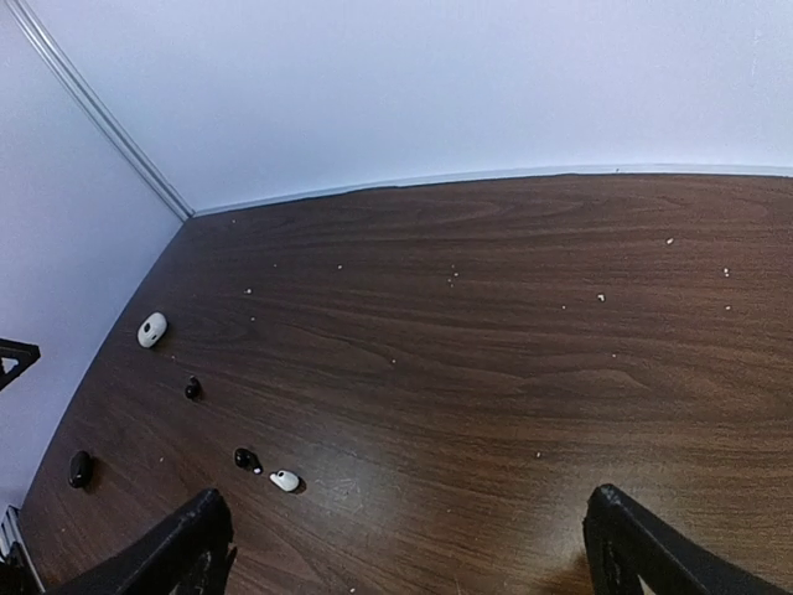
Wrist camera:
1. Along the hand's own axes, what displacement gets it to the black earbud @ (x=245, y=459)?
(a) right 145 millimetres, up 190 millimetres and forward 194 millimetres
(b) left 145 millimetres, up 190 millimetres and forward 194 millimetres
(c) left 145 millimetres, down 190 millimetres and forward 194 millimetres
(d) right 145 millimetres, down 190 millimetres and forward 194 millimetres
(c)
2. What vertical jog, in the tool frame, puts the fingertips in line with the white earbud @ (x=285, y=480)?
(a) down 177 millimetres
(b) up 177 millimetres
(a)
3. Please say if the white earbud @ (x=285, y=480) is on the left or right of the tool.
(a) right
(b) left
(b)
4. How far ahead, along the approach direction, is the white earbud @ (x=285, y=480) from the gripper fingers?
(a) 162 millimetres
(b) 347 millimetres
(a)
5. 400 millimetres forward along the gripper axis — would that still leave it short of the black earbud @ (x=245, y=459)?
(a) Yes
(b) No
(b)
